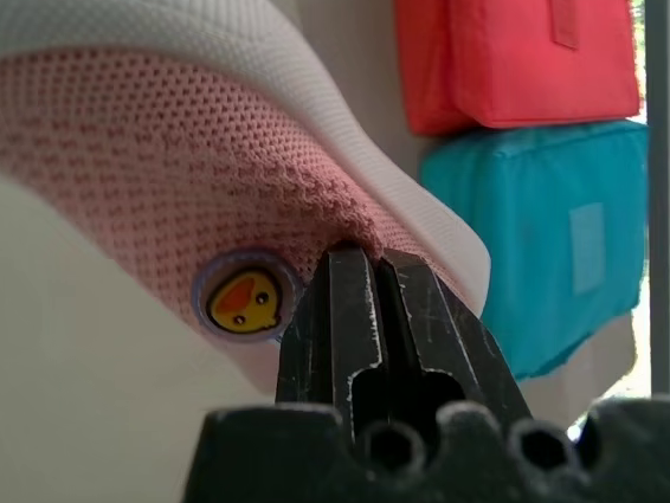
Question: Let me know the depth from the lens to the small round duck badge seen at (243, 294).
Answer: 10.1 centimeters, roughly.

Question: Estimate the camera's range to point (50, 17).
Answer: Roughly 8.7 centimeters.

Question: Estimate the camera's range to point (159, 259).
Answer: Point (159, 259) sits about 9.7 centimeters away.

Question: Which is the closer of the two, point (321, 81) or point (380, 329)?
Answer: That's point (380, 329).

